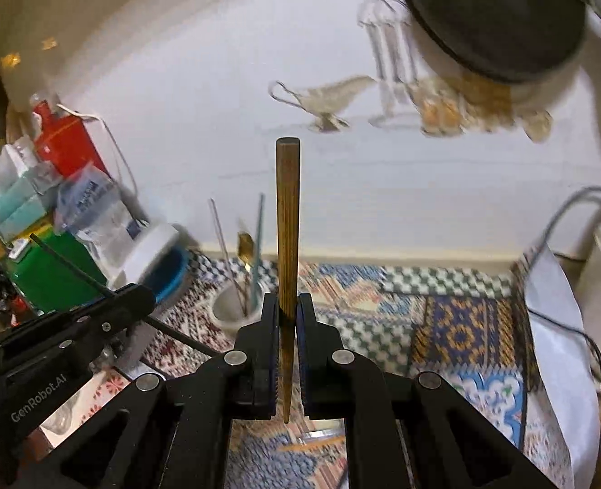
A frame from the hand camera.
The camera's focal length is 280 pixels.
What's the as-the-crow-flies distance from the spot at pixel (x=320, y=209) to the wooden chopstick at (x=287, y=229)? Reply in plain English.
Roughly 13.8 in in a straight line.
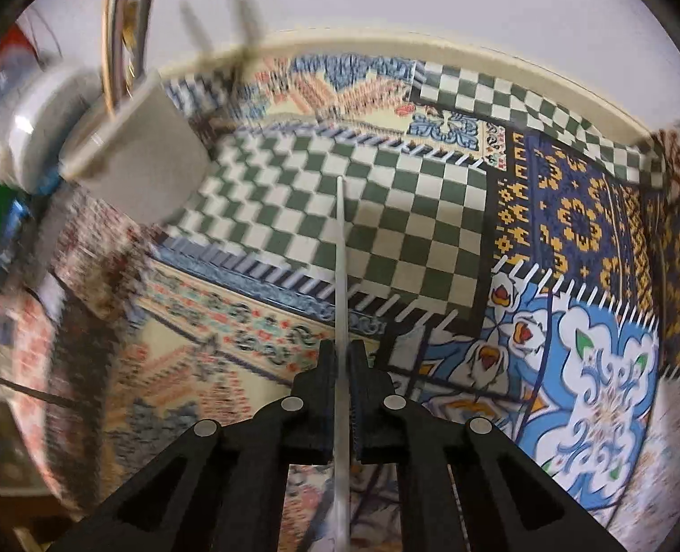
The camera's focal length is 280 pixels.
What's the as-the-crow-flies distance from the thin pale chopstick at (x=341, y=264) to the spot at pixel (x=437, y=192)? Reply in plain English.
Roughly 2.8 in in a straight line.
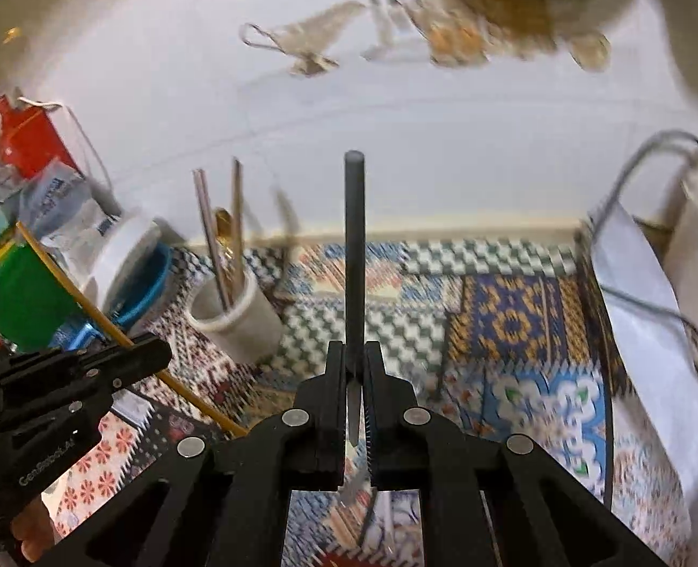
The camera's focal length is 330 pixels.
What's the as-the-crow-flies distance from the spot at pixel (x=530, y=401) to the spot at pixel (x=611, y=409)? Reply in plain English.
Roughly 3.7 in in a straight line.
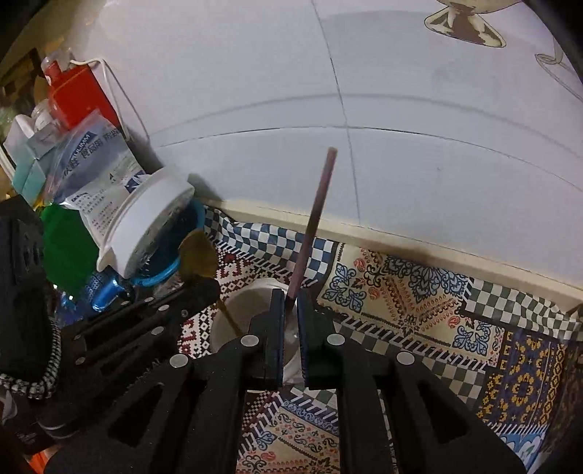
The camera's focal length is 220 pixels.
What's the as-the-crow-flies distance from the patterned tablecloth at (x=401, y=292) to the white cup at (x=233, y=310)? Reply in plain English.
Roughly 7.3 in in a straight line.
